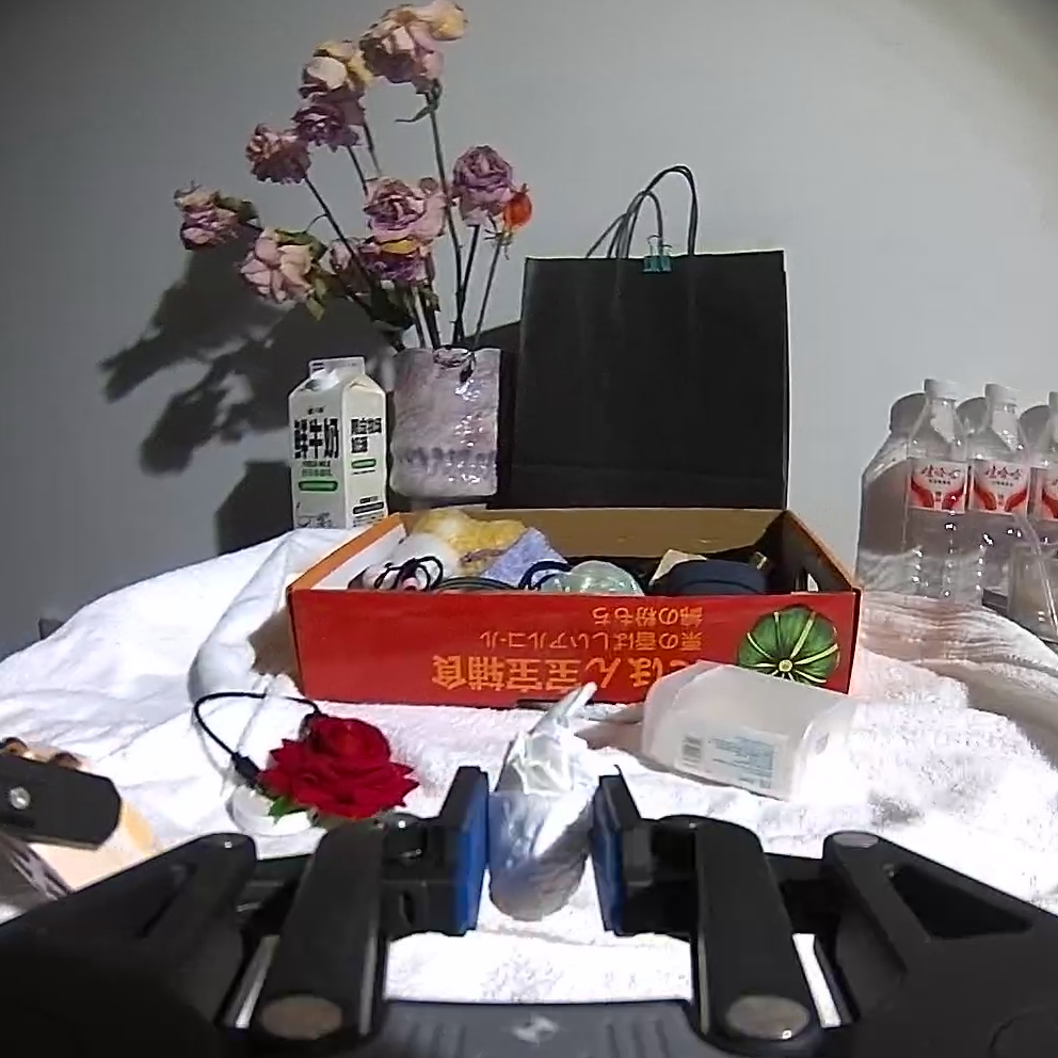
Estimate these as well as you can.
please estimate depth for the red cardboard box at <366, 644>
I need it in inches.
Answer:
Maybe 17.3 in.
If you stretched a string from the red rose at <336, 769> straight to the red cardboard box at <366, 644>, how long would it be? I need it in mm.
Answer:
It comes to 140 mm.
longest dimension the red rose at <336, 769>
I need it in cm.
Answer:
6.0 cm, roughly.
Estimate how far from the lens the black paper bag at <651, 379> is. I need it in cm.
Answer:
66.7 cm from the camera.
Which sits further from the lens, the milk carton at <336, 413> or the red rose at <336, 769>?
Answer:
The farther one is the milk carton.
